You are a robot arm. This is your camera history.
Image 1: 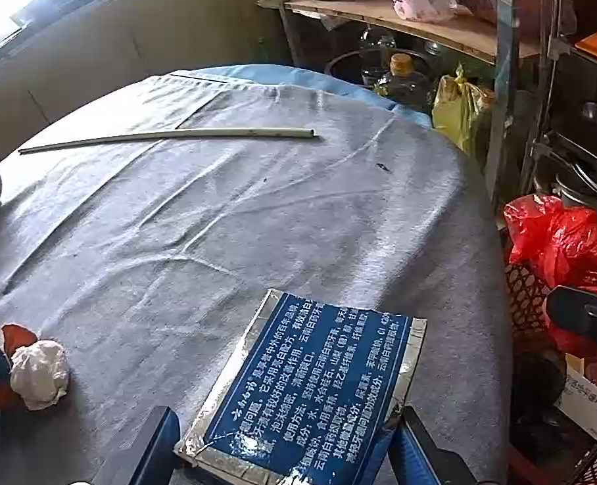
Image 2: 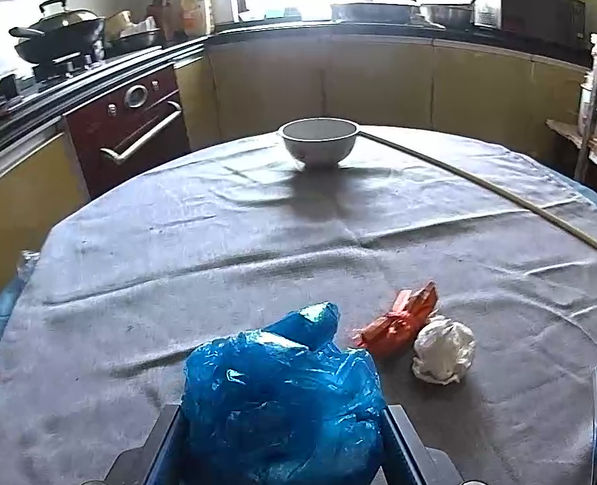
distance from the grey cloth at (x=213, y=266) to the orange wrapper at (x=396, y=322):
197 mm.
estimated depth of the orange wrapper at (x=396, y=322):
288 mm.
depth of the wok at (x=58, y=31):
873 mm.
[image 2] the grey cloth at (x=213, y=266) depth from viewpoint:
400 mm.
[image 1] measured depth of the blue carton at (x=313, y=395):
103 mm.
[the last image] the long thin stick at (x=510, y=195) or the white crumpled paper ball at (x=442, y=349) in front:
The white crumpled paper ball.
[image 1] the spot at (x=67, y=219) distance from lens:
393 mm.
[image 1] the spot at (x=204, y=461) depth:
88 mm.
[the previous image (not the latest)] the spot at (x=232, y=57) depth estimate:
1496 mm.
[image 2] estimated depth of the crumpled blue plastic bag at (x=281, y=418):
90 mm.
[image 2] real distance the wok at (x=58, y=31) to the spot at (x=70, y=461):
1120 mm.
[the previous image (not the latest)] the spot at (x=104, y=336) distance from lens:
275 mm.
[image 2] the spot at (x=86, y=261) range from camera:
430 mm.
